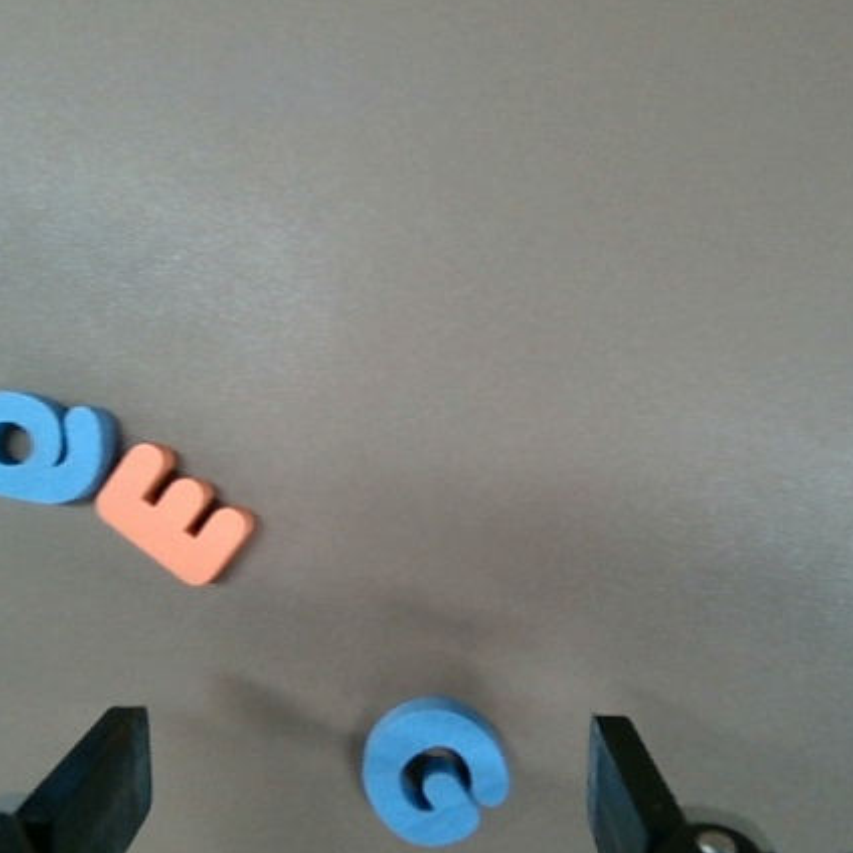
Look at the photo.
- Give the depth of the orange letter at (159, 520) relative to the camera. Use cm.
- About 17.4 cm
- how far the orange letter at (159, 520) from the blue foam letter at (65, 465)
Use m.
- About 0.024 m
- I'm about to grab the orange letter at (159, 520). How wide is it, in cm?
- About 2.0 cm
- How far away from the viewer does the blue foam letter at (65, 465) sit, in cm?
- About 17.4 cm
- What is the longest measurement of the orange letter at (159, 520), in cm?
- About 3.3 cm
